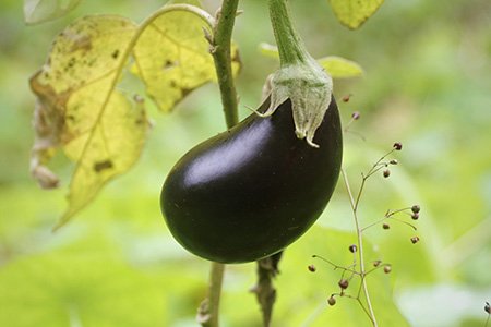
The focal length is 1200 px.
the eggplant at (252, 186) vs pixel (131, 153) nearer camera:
The eggplant at (252, 186).
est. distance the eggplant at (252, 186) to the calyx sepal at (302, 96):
6.8 centimeters.
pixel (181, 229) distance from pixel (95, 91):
26.3 centimeters.
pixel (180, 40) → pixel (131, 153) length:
11.7 centimeters.
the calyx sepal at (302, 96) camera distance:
77.7 centimeters.
